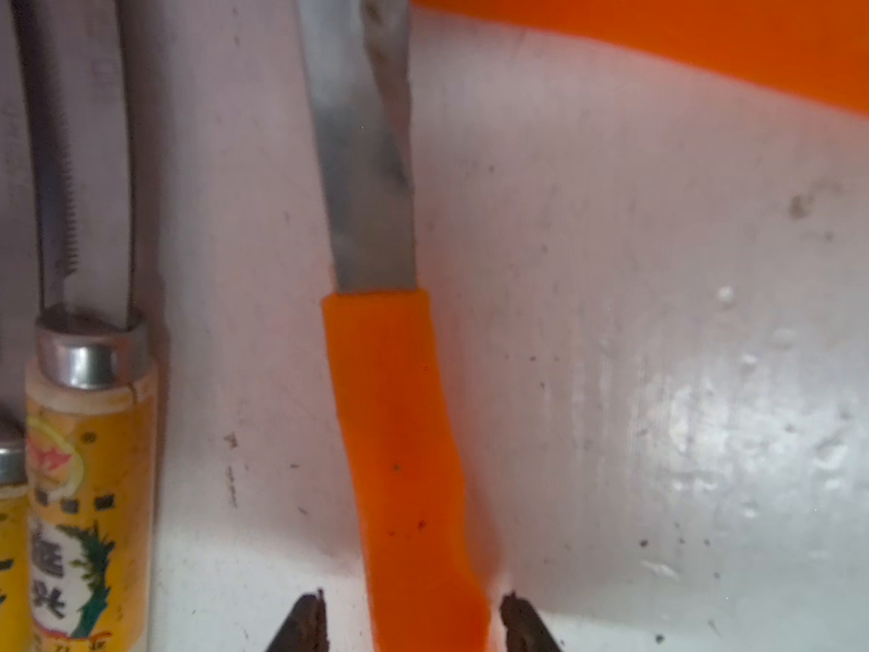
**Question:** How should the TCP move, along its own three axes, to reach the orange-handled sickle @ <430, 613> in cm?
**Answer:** right by 0.5, up by 0.9, back by 0.4

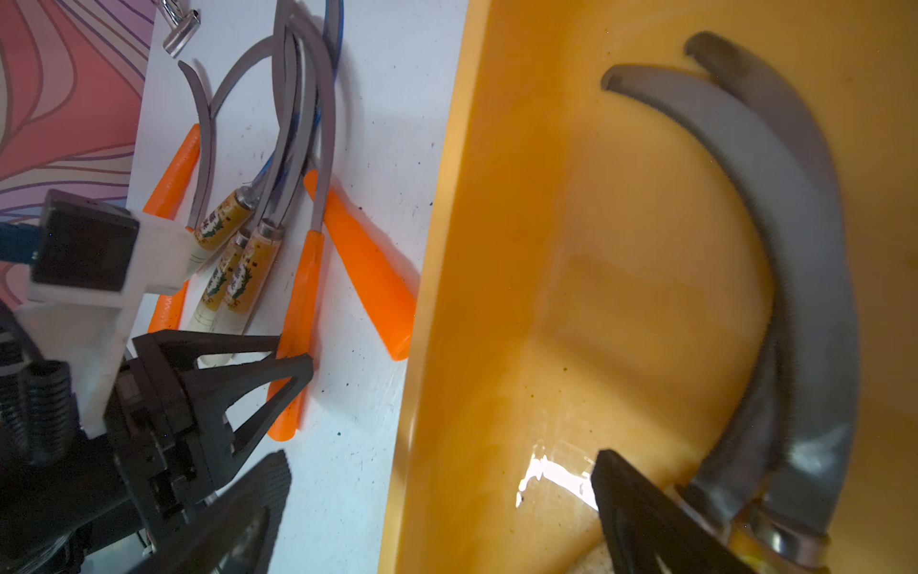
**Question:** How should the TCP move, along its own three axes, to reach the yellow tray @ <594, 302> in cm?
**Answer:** right by 6.4, up by 2.0, forward by 6.0

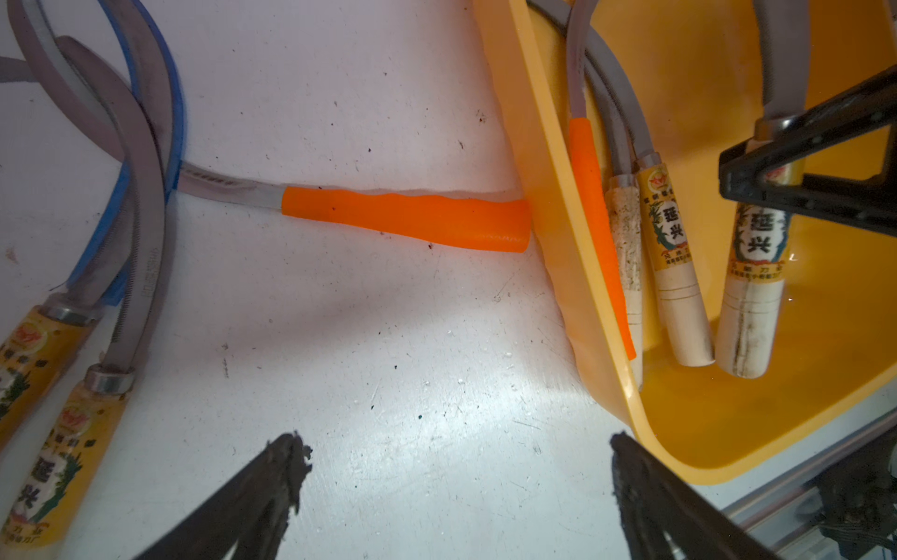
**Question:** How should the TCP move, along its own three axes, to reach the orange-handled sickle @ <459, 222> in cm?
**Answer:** right by 0.7, up by 2.9, forward by 12.0

